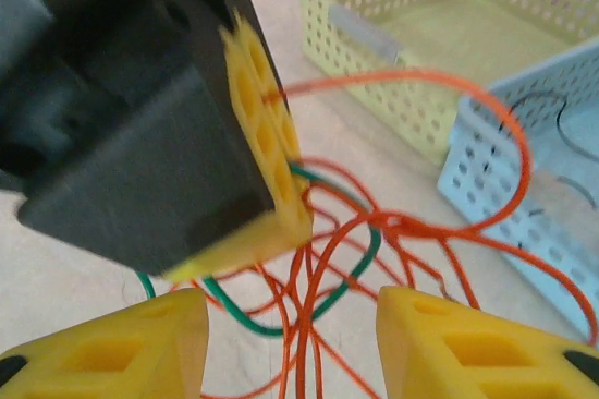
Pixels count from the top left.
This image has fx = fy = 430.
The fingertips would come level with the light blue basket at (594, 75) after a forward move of 273 millimetres.
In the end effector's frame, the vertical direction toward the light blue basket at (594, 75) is down.
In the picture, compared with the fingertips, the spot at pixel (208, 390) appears lower.
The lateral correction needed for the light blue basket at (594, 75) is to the right.
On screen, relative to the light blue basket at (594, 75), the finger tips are lower.
